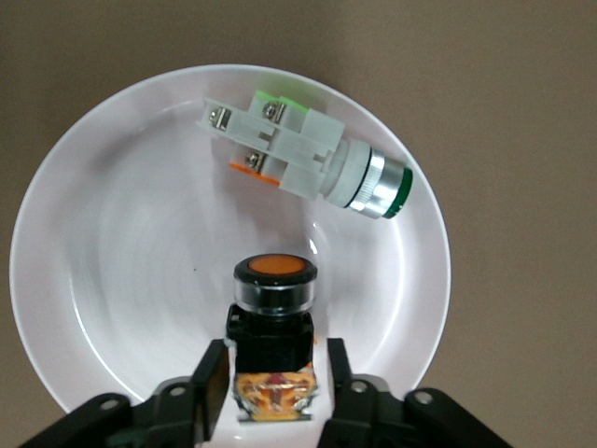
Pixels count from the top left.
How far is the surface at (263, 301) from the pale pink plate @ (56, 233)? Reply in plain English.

I get 0.09 m.

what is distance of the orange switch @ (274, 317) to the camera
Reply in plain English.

Somewhere near 0.14 m.

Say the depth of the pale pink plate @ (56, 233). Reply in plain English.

I'd say 0.15 m.

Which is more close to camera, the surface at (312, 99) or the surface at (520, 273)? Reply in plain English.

The surface at (312, 99), by the look of it.

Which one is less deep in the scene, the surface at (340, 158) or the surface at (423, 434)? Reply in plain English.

That's the surface at (423, 434).

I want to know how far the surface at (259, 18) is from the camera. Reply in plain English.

Approximately 0.15 m.

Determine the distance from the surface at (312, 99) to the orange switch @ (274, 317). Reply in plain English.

Roughly 0.09 m.

